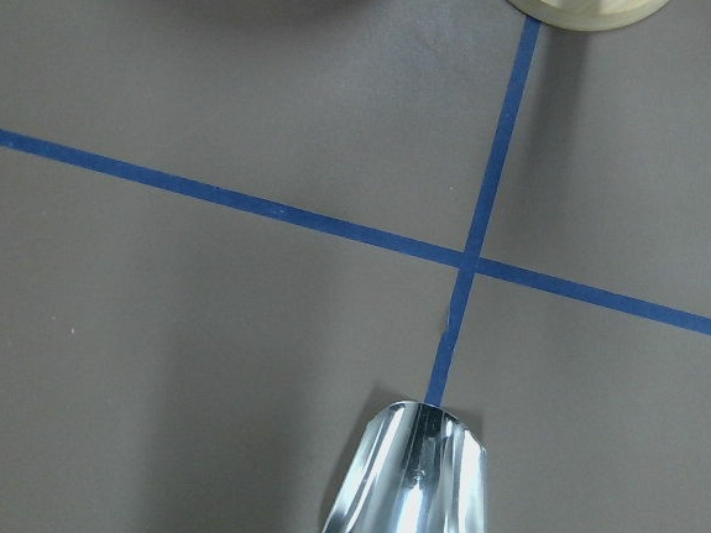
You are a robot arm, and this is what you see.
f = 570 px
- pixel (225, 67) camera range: 35 centimeters.
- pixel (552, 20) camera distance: 35 centimeters.
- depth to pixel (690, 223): 35 centimeters.
